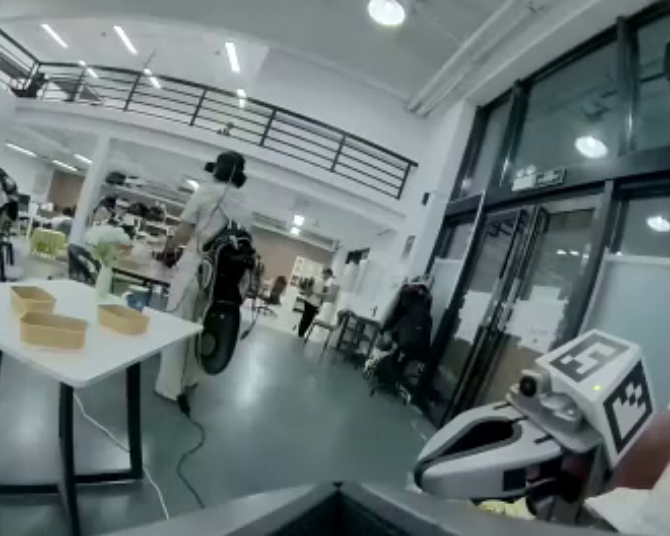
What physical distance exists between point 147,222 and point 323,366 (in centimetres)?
379.3

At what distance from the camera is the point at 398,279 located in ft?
14.804

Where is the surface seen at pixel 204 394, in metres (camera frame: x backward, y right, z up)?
(-2.047, -0.990, -0.915)

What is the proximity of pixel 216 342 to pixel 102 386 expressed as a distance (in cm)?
85.2

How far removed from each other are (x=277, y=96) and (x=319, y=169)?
152.7cm

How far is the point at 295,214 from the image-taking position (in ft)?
17.745

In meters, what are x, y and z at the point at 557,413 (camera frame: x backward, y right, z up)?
(-0.173, 0.161, -0.097)

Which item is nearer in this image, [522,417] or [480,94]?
[522,417]

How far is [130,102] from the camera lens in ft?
15.151

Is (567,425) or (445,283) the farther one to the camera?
(445,283)

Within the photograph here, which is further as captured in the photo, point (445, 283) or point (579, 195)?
point (445, 283)

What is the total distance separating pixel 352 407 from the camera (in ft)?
9.047

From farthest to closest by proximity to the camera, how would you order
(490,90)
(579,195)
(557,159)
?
(490,90) → (557,159) → (579,195)

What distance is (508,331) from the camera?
2.530 m

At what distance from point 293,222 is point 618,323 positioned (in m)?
4.760

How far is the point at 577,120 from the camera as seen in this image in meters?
2.570

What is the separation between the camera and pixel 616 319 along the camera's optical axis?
1.621m

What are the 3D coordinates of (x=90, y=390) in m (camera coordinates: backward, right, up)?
(-1.520, -1.551, -0.695)

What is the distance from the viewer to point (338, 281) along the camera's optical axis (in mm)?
5200

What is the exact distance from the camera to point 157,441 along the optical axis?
1.331 meters

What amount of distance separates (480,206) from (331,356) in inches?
114.96

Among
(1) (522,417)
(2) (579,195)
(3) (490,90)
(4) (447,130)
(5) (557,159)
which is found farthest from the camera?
(4) (447,130)

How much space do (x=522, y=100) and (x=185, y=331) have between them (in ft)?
15.140
